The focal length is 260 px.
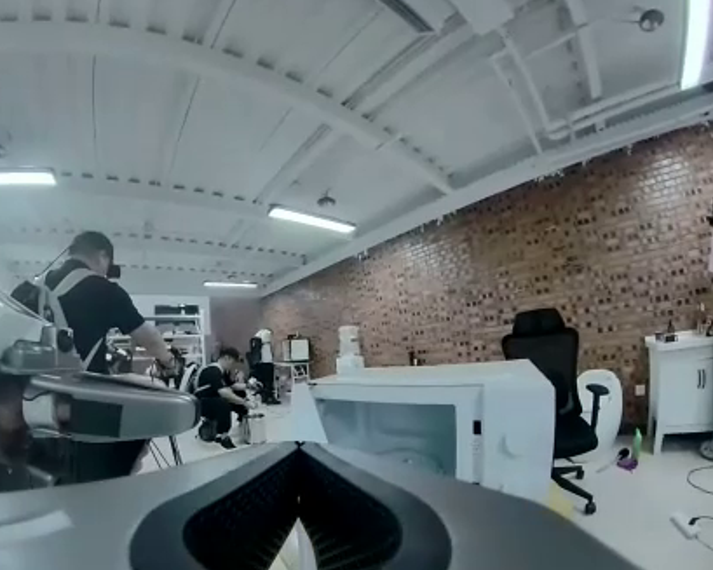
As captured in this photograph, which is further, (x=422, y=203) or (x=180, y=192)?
(x=422, y=203)

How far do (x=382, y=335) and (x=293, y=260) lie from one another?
2.469 metres

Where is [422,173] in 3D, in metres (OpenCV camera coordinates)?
(0.724, -1.193, 2.818)

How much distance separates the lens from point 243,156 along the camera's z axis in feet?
7.945

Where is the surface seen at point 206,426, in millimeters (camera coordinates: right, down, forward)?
(-1665, 1588, 2406)

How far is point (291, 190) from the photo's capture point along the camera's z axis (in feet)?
10.389

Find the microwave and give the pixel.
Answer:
(447, 417)

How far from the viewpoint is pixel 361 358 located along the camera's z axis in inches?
146.10

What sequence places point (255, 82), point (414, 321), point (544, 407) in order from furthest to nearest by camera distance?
point (414, 321) → point (255, 82) → point (544, 407)

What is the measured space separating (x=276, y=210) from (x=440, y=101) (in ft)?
6.234

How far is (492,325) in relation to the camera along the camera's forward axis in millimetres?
2711

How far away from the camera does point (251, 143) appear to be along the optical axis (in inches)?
90.05

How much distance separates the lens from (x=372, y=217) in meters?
4.091

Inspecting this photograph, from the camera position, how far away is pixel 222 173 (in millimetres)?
2578

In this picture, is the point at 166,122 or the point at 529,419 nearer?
the point at 529,419

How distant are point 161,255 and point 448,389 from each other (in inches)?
207.27

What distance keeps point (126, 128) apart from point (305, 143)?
1.649 meters

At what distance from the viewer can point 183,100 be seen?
1.599 m
